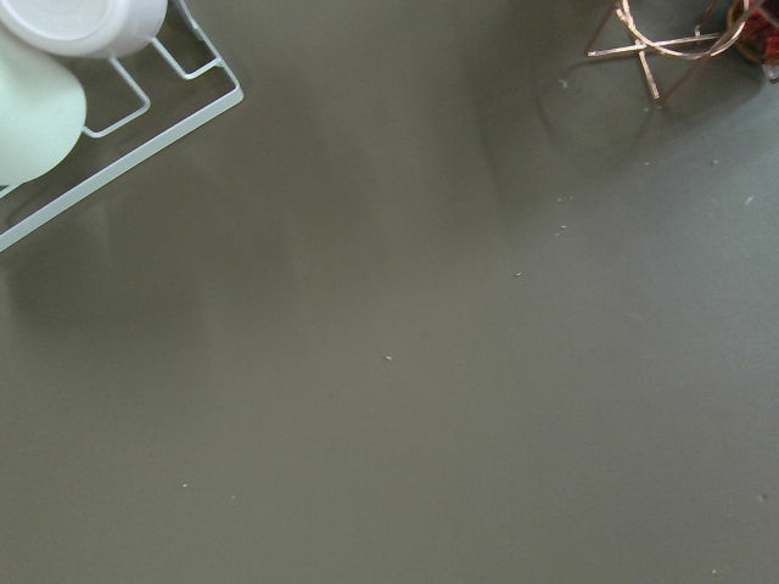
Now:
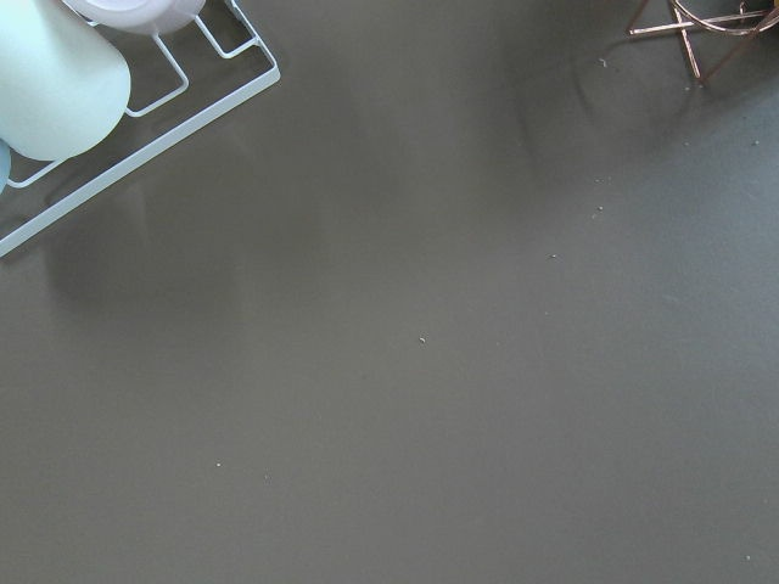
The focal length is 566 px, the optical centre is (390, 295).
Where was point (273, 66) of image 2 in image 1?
[236, 86]
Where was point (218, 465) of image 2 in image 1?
[180, 489]
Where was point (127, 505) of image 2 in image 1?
[87, 531]
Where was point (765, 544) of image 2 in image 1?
[725, 559]
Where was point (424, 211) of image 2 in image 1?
[387, 231]
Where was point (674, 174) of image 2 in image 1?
[634, 193]
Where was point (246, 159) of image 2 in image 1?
[209, 180]
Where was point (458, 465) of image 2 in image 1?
[422, 485]
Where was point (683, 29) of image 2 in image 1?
[641, 51]
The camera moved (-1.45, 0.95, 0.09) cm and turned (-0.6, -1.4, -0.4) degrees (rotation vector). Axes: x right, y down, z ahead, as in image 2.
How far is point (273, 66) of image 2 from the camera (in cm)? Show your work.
Match in image 1: (236, 86)
Lens distortion: small
Without the rotation = (236, 86) rotated by (0.6, 1.4, 0.4) degrees = (252, 80)
Shift in x = 252 - 273 = -21 px
Pixels from centre = 252 - 390 = -138 px
Depth = (focal length × move right - pixels from centre × move ahead) / shift = (566 × (-1.45) - (-138) × 0.09) / (-21) = (-820.7 - (-12.42)) / (-21) = -808.28 / (-21) = 38.5 cm
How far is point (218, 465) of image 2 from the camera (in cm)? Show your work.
Match in image 1: (180, 489)
Lens distortion: small
Without the rotation = (180, 489) rotated by (0.6, 1.4, 0.4) degrees = (195, 479)
Shift in x = 195 - 218 = -23 px
Pixels from centre = 195 - 390 = -195 px
Depth = (focal length × move right - pixels from centre × move ahead) / shift = (566 × (-1.45) - (-195) × 0.09) / (-23) = (-820.7 - (-17.55)) / (-23) = -803.15 / (-23) = 34.9 cm
